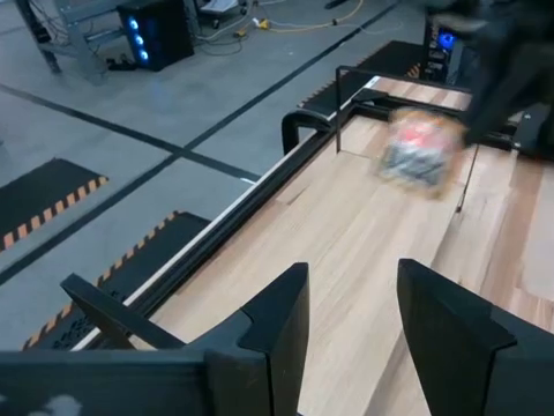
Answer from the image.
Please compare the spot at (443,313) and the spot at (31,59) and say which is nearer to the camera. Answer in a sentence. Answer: From the camera's viewpoint, the closer of the spot at (443,313) and the spot at (31,59) is the spot at (443,313).
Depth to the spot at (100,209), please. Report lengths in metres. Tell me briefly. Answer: The depth of the spot at (100,209) is 1.99m.
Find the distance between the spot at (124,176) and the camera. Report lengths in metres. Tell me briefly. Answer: The depth at the spot at (124,176) is 2.18m.
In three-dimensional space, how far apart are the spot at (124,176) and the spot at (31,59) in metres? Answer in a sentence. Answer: In the real scene, the spot at (124,176) and the spot at (31,59) are separated by 2.45m, point to point.
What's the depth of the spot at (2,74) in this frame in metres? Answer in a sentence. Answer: The distance from the camera to the spot at (2,74) is 3.51m.
